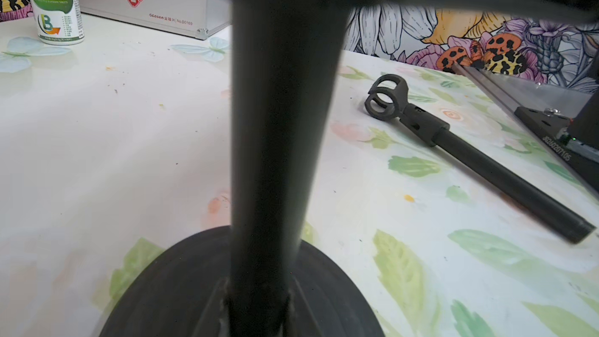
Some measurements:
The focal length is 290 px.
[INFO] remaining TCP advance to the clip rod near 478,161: 0.15 metres.
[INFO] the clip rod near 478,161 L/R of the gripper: Right.
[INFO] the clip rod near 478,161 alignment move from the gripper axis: Right by 0.19 metres; down by 0.04 metres.
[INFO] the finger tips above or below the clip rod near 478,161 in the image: Below.
